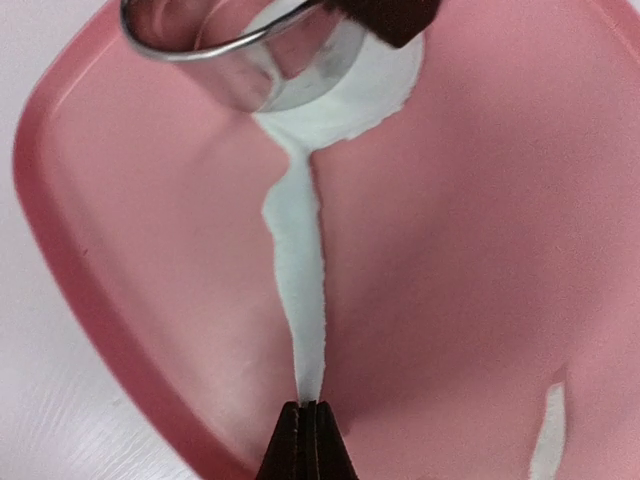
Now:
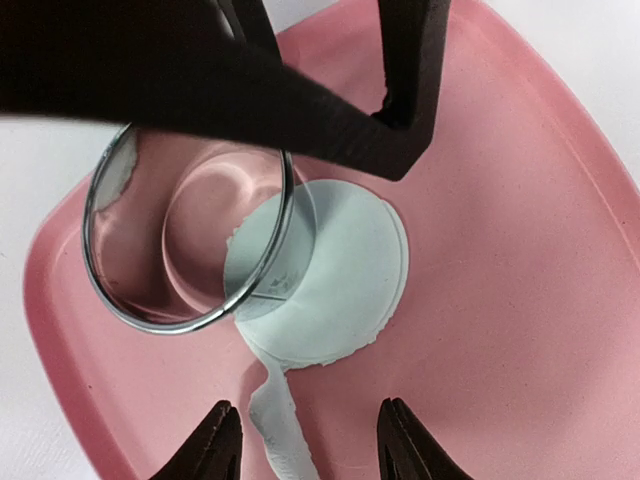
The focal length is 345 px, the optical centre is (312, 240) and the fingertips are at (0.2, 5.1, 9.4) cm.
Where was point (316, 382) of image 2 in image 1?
[338, 160]
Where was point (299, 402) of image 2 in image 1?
[318, 186]
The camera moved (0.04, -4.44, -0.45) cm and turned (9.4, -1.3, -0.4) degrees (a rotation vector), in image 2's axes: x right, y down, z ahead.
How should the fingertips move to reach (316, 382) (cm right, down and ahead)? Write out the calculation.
In image 1: (338, 160)
Lens distortion: small
Without the rotation = (338, 160) rotated by (-9.4, 1.3, 0.4) degrees = (346, 218)
Disparity in y = 218 - 382 = -164 px
Pixels from centre = 218 - 240 = -22 px
Depth = (focal length * move down - pixels from centre * move ahead) / disparity = (345 * (-4.44) - (-22) * (-0.45)) / (-164) = (-1531.8 - 9.9) / (-164) = -1541.7 / (-164) = 9.4 cm
Right of the camera ~ 0.1 cm
Down from the camera ~ 4.1 cm
Offset = (right, down, depth) - fingertips = (0.1, 4.1, 9.4) - (0.2, 5.1, 9.4) = (-0.1, -1.0, 0.0) cm
Would the fingertips close on that exact spot? yes
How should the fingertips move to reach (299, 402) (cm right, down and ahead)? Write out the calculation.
In image 1: (318, 186)
Lens distortion: too large to triangulate
Depth ~ 9.9 cm
Right of the camera ~ -0.4 cm
Down from the camera ~ 5.0 cm
Offset = (right, down, depth) - fingertips = (-0.4, 5.0, 9.9) - (0.2, 5.1, 9.4) = (-0.6, -0.1, 0.5) cm
Would the fingertips close on that exact spot? maybe
